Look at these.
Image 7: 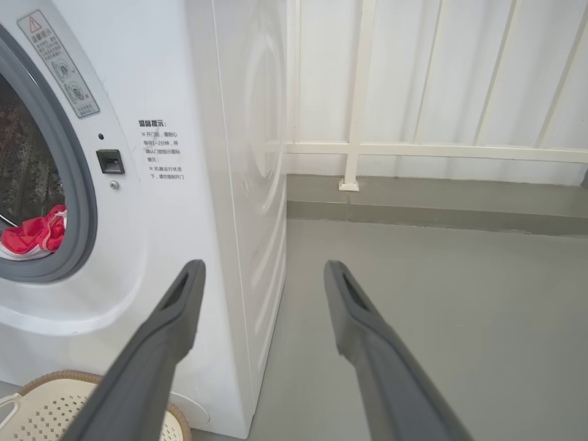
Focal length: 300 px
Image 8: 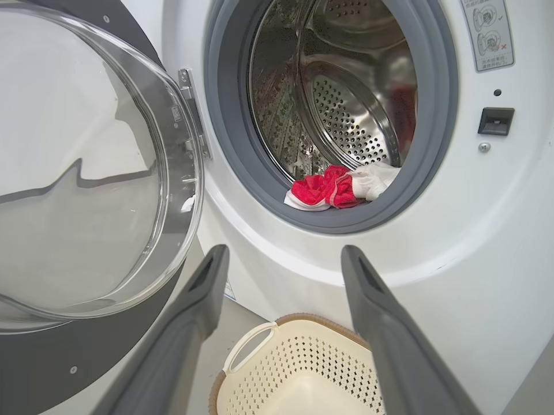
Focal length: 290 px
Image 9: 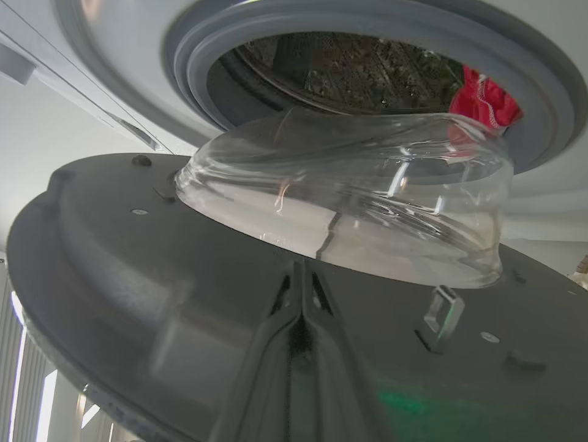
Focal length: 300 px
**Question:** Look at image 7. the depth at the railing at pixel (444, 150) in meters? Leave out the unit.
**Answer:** 1.02

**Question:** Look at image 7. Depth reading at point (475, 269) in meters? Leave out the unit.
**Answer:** 0.86

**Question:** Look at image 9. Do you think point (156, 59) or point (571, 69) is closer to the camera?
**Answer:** point (571, 69)

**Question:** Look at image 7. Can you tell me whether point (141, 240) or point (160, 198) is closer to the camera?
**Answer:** point (160, 198)

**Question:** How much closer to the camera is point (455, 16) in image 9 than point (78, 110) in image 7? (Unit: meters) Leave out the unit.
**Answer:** 0.11

